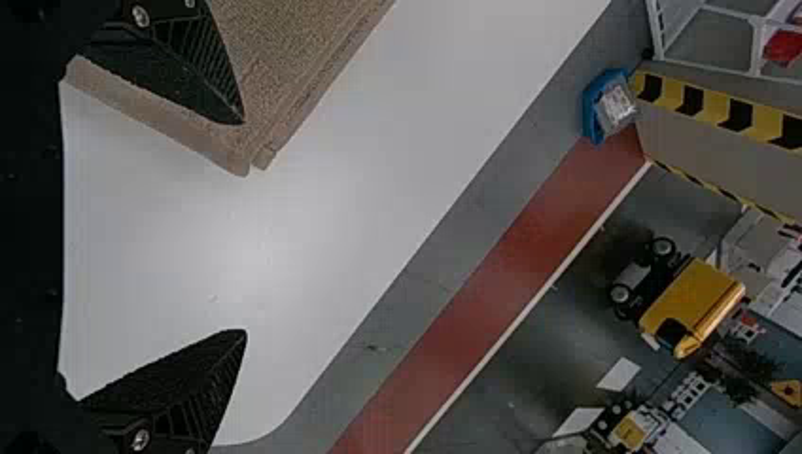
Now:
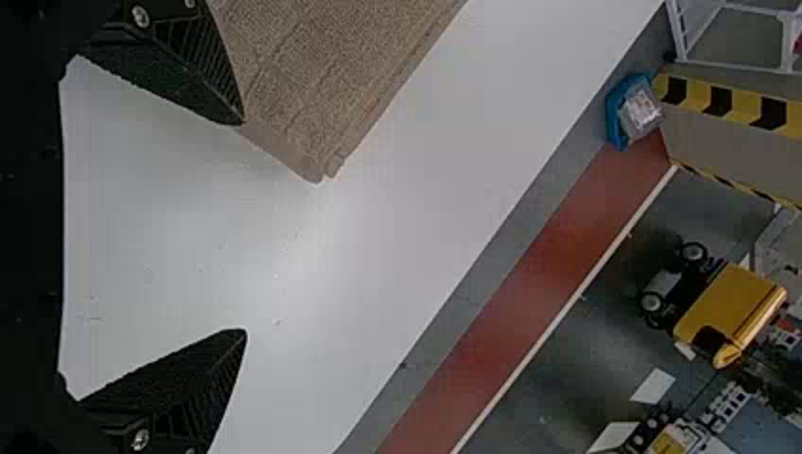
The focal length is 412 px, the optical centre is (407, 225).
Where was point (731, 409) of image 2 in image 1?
[690, 397]
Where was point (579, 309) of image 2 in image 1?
[550, 298]
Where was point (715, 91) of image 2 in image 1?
[688, 91]
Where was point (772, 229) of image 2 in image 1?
[738, 228]
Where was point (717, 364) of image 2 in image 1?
[678, 354]
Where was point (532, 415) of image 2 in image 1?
[500, 399]
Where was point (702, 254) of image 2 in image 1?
[671, 249]
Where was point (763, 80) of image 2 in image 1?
[732, 82]
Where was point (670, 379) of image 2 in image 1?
[635, 368]
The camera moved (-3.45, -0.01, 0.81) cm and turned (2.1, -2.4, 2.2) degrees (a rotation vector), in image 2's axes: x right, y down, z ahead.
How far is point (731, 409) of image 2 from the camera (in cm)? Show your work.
Same point in image 1: (690, 397)
Lens distortion: small
With the camera's turn undone = (690, 397) rotated by (-2.1, 2.4, -2.2) degrees = (728, 409)
Shift in x = 728 - 731 = -3 px, too small to triangulate
Depth by eye ≈ 979.5 cm
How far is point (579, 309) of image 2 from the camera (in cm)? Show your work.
Same point in image 1: (550, 298)
Lens distortion: small
With the camera's turn undone = (550, 298) rotated by (-2.1, 2.4, -2.2) degrees = (574, 309)
Shift in x = 574 - 579 = -5 px, too small to triangulate
Depth by eye ≈ 284.3 cm
